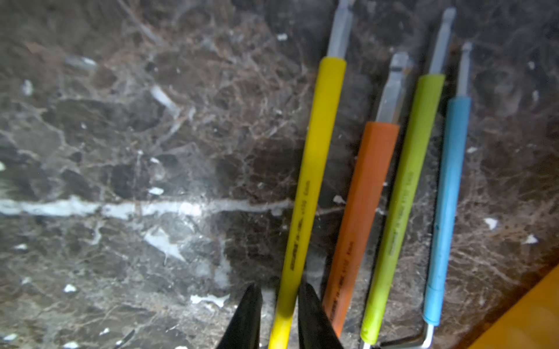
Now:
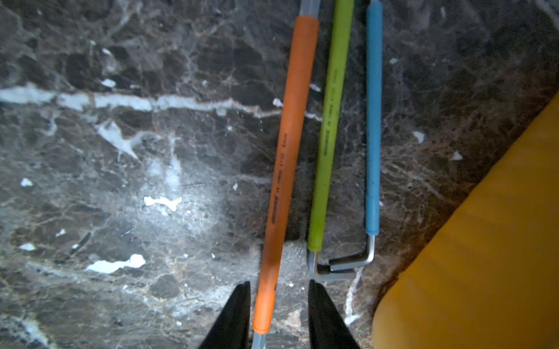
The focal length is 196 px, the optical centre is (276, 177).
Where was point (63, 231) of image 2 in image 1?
[106, 330]
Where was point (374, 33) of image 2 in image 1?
[456, 128]
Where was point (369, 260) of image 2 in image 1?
[426, 346]
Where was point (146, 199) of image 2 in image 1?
[192, 297]
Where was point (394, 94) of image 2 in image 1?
[469, 183]
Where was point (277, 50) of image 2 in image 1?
[342, 148]
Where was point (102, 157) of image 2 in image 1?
[148, 261]
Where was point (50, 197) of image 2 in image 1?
[93, 300]
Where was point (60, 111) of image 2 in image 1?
[105, 220]
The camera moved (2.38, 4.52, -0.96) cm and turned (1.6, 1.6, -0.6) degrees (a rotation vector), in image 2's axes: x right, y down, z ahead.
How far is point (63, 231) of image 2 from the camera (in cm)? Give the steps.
Match in image 1: (106, 330)
Lens distortion: small, but non-square pixels can throw off triangulation
Estimated depth ≈ 10.1 cm
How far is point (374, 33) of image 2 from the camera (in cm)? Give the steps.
Match in image 1: (456, 128)
Lens distortion: small, but non-square pixels can throw off triangulation
Estimated depth ≈ 8.7 cm
